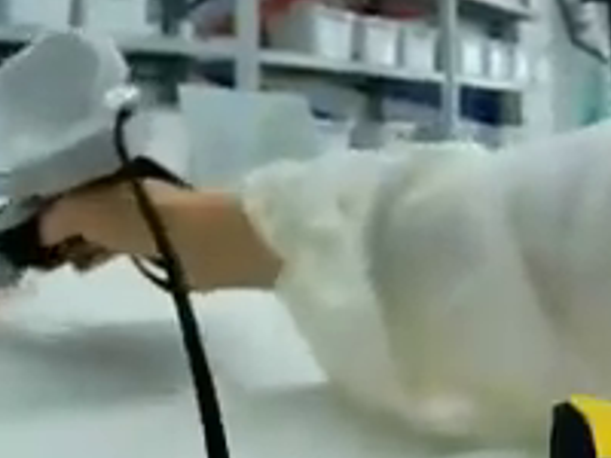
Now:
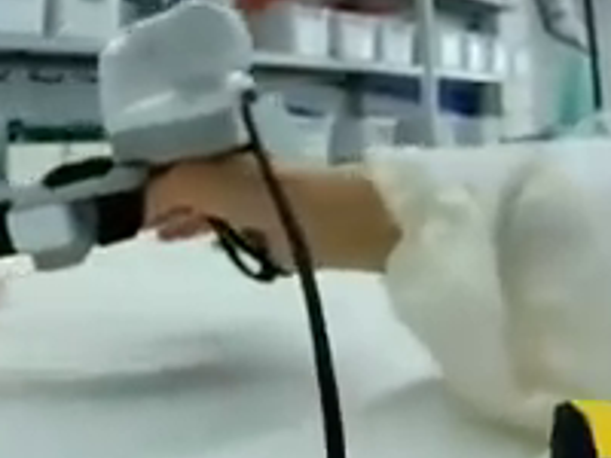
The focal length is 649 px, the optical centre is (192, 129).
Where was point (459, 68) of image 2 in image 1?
[480, 76]
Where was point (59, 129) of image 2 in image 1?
hidden
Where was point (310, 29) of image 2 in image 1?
[332, 31]
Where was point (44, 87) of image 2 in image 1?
hidden
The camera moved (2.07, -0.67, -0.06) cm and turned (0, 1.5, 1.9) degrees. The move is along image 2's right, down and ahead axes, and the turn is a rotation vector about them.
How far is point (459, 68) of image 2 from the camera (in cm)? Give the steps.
In image 1: (480, 76)
Lens distortion: too large to triangulate
Estimated depth ≈ 352.8 cm
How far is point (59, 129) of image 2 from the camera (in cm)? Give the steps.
In image 1: hidden, so can't triangulate
Estimated depth ≈ 266.6 cm
